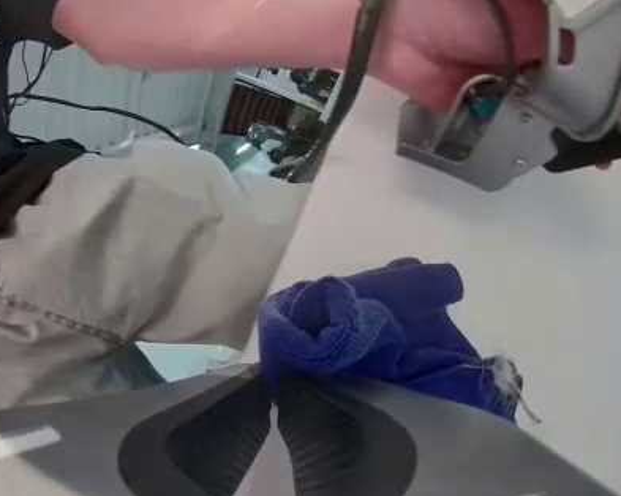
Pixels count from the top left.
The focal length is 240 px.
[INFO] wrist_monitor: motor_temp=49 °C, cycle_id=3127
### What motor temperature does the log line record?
49 °C

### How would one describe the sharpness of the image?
Somewhat soft, with limited fine detail.

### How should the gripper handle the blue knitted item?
Pinch the fabric gently but securely.

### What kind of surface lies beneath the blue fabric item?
It lies on a plain, smooth white surface.

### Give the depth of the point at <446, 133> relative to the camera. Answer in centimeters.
About 10.6cm

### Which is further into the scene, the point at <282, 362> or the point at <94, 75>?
The point at <94, 75>

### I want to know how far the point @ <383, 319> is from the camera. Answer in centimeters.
About 9.6cm

